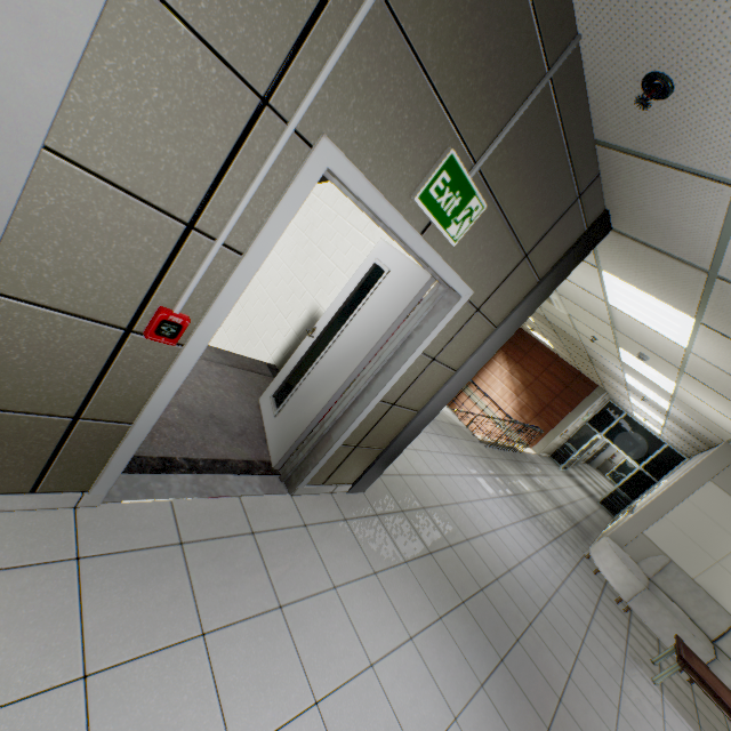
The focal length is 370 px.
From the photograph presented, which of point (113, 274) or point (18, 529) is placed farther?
point (18, 529)

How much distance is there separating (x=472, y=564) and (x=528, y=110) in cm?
423

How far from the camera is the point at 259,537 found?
8.27ft

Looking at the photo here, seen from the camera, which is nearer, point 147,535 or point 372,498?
point 147,535

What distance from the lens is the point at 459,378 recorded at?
329cm

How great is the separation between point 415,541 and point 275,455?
67.9 inches

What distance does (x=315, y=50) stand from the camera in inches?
47.7

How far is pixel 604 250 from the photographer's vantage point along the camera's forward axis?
11.2ft

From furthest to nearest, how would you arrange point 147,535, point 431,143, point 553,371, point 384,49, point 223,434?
1. point 553,371
2. point 223,434
3. point 147,535
4. point 431,143
5. point 384,49

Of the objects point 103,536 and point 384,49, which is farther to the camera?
point 103,536

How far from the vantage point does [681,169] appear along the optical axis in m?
1.96

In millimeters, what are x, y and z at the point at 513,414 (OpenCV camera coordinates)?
(5922, 1943, 14633)

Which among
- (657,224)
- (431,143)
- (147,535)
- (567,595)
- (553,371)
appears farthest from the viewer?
(553,371)

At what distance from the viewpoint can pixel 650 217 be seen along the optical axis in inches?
98.0

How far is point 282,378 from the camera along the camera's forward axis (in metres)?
3.70

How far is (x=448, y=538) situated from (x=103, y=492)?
3.55 m

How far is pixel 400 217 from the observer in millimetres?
1812

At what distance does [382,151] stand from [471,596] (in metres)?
3.93

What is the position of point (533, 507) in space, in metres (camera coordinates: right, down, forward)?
(3.53, 2.98, 7.66)

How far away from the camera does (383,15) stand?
1246 mm

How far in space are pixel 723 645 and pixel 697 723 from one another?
6.16 ft

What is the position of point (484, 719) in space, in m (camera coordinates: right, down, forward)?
(0.84, 2.47, 2.56)

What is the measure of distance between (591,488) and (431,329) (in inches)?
695
